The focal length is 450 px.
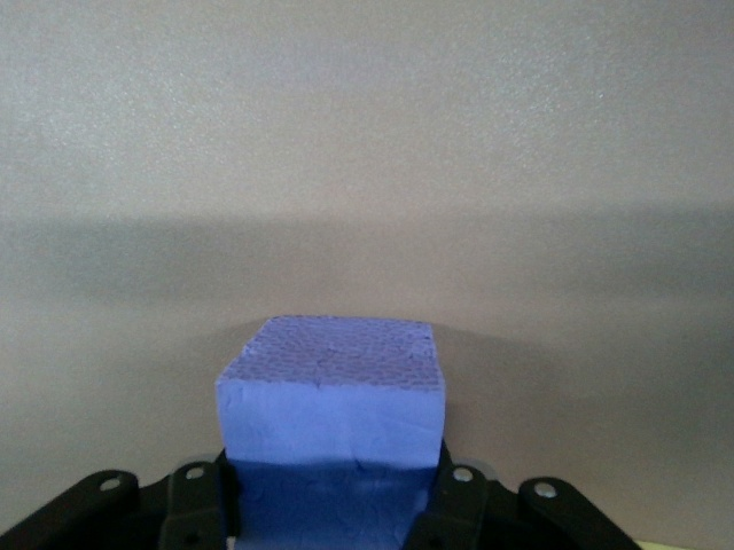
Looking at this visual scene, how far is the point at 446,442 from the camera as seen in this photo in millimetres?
174

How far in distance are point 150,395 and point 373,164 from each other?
126 mm

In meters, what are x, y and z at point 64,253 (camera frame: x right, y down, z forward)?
(-0.114, -0.010, 0.164)

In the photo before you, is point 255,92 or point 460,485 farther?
point 255,92

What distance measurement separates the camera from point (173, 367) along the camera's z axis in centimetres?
17.2

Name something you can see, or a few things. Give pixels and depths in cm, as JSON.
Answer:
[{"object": "purple cube", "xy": [330, 430], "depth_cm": 11.3}]

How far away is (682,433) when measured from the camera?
0.168 metres

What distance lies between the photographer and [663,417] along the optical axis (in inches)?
6.59

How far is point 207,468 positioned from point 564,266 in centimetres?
13.0

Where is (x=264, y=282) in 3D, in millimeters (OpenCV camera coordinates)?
(-39, 1, 162)

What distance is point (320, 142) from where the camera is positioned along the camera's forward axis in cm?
14.9

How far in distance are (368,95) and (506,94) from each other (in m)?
0.045

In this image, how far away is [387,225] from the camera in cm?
15.4

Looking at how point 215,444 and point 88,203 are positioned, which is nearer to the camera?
point 88,203

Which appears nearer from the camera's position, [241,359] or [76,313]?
[241,359]

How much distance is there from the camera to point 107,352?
0.173 metres

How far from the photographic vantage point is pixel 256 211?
15.6cm

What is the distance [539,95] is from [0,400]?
0.236 metres
